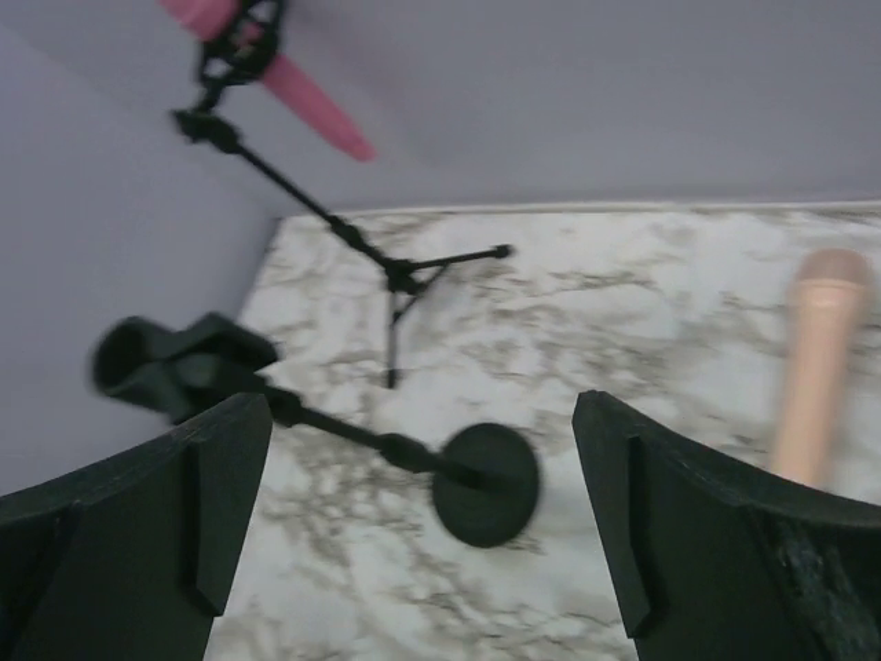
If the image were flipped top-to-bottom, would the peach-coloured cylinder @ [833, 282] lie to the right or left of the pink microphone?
Right.
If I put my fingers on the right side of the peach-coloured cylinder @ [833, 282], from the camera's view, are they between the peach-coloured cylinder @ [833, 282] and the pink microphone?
No.
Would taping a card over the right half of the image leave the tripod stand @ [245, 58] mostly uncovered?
Yes.
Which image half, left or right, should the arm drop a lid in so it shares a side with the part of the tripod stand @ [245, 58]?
Left.
